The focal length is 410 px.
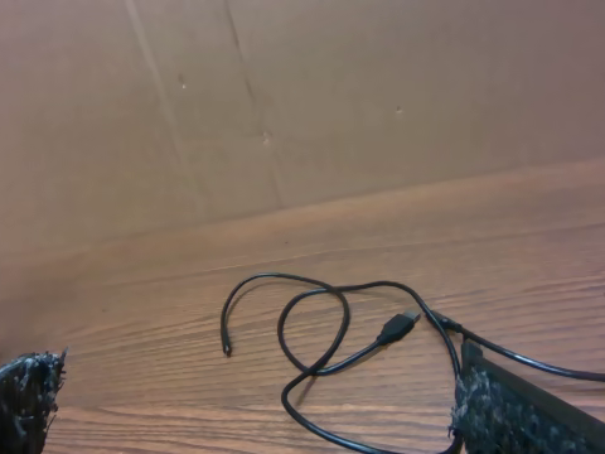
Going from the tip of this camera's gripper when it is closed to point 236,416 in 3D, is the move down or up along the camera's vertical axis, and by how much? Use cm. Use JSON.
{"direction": "down", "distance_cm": 11.4}

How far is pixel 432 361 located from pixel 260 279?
0.739ft

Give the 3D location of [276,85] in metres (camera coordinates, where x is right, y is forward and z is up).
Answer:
(-0.038, 0.574, 0.200)

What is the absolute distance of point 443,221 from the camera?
1.655 ft

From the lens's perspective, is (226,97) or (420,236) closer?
(420,236)

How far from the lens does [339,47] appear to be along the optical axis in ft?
1.776

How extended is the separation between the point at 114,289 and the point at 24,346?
0.128m

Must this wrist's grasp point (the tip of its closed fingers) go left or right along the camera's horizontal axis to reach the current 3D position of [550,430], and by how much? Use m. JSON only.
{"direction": "right", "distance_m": 0.050}

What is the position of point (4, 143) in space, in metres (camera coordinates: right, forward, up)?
(-0.532, 0.673, 0.150)

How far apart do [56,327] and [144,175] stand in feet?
0.914

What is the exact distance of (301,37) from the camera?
54.2 cm

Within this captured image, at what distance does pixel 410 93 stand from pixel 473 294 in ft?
0.965

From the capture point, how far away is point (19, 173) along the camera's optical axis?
698mm

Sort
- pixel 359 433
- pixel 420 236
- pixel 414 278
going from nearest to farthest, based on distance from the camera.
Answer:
1. pixel 359 433
2. pixel 414 278
3. pixel 420 236

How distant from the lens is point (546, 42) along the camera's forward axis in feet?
1.677

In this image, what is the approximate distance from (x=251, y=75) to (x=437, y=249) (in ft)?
1.123

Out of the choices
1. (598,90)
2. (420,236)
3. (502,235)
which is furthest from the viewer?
(598,90)

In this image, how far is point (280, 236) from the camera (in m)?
0.573

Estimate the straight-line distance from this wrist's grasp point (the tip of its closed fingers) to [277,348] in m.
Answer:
0.291

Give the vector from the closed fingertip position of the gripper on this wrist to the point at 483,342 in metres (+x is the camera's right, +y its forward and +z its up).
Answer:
(0.144, 0.225, -0.052)

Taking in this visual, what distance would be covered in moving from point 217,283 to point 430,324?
0.257 m

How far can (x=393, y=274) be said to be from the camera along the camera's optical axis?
435 millimetres

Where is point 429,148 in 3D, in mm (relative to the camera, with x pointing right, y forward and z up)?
(173, 585, 109)

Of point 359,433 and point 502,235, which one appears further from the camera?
point 502,235

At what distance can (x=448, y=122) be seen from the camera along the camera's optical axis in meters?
0.567

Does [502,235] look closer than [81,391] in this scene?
No

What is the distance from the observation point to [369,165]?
1.993 ft
